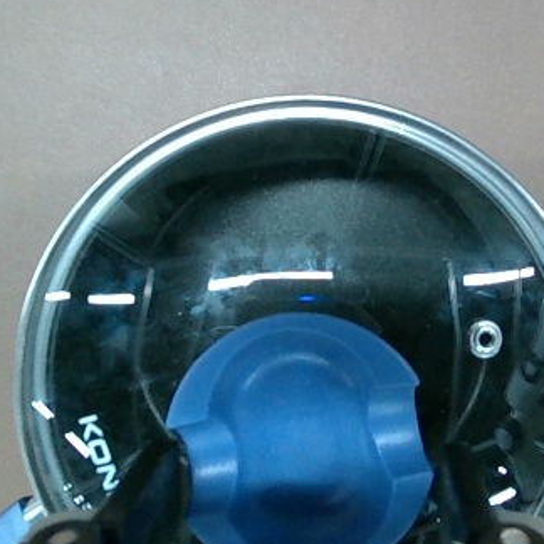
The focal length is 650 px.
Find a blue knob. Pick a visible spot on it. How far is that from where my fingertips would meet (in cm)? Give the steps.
Where the fingertips would meet: pixel (308, 471), depth ≈ 16.4 cm
Blue knob: pixel (304, 447), depth ≈ 14.5 cm
Forward = object depth - fingertip depth = 14.5 - 16.4 = -1.9 cm
Right of the fingertips ≈ 0.0 cm
Down from the fingertips ≈ -1.3 cm
Total distance = √(forward² + right² + down²) = √((-1.9)² + 0.0² + (-1.3)²) = 2.3 cm
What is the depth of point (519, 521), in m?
0.12
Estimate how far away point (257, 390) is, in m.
0.15
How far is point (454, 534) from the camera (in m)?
0.13
